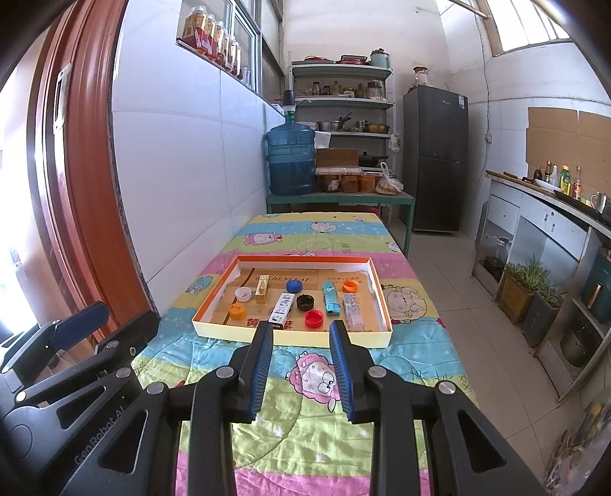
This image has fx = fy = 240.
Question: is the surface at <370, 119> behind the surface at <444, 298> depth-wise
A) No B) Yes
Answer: B

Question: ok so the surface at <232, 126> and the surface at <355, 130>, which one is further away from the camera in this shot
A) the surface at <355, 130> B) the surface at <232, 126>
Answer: A

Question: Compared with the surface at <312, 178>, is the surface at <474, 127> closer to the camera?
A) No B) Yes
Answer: A

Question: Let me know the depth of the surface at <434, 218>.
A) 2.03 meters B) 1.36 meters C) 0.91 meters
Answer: A

